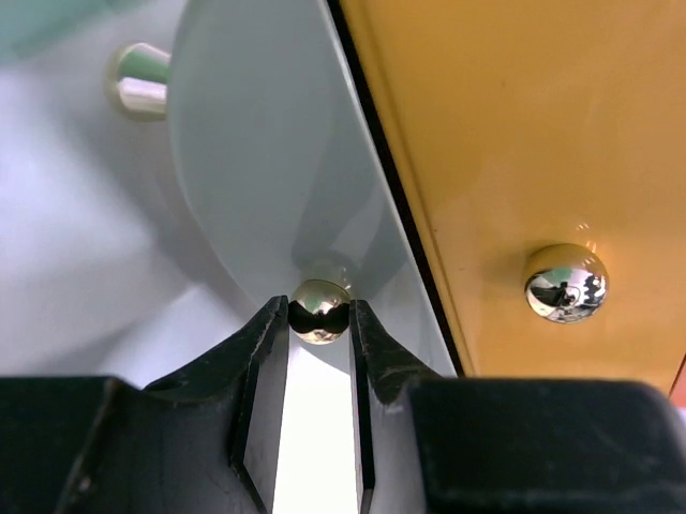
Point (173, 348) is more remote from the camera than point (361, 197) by 1.4 inches.
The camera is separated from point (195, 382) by 2.9 inches.
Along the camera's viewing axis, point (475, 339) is 6.1 inches out.
